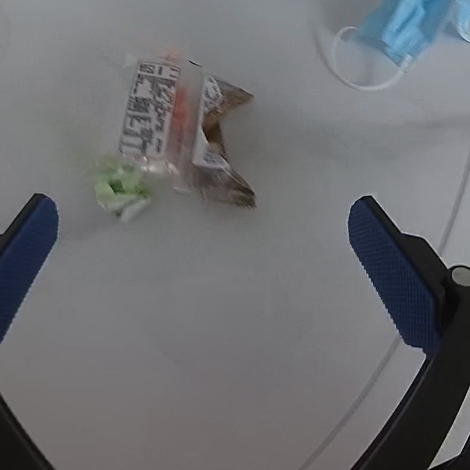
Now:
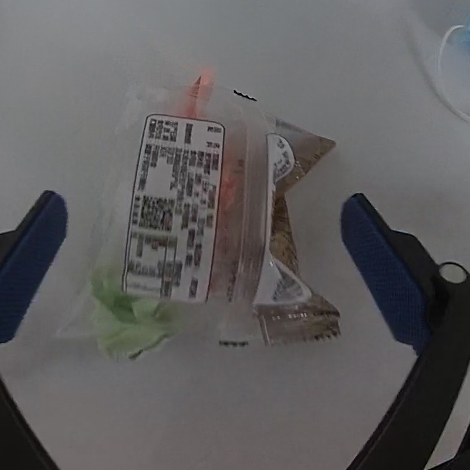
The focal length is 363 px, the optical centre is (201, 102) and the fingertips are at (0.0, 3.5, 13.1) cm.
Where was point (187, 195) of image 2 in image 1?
[158, 96]
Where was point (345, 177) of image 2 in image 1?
[260, 118]
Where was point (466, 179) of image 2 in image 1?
[351, 124]
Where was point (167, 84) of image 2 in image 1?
[148, 52]
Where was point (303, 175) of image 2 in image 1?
[230, 109]
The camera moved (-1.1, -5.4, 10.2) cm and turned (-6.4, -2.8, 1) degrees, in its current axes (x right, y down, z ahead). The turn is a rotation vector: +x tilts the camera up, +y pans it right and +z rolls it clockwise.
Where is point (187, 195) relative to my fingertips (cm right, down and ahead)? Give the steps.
Same point in image 1: (158, 96)
Lens distortion: small
With the camera's turn undone = (158, 96) rotated by (6.4, 2.8, -1) degrees = (175, 56)
Shift in y = 56 - 195 = -139 px
Pixels from centre = 56 - 102 = -46 px
Depth = (focal length · move down - pixels from centre · move ahead) / shift = (363 · (-5.4) - (-46) · 10.2) / (-139) = (-1960.2 - (-469.2)) / (-139) = -1491 / (-139) = 10.7 cm
Right of the camera = (x - centre x) · depth / focal length = (187 - 201) · 10.7 / 363 = -0.4 cm
Down from the camera = (y - centre y) · depth / focal length = (195 - 102) · 10.7 / 363 = 2.7 cm
From the fingertips = (right, down, depth) - fingertips = (-0.4, 2.7, 10.7) - (0.0, 3.5, 13.1) = (-0.4, -0.8, -2.4) cm
Is that point where the fingertips would close? maybe
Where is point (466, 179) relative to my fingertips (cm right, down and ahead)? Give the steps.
Same point in image 1: (351, 124)
Lens distortion: too large to triangulate
Estimated depth ≈ 14.4 cm
Right of the camera ≈ 13.4 cm
Down from the camera ≈ 3.9 cm
From the fingertips = (right, down, depth) - fingertips = (13.4, 3.9, 14.4) - (0.0, 3.5, 13.1) = (13.4, 0.4, 1.3) cm
Is that point where the fingertips would close? no
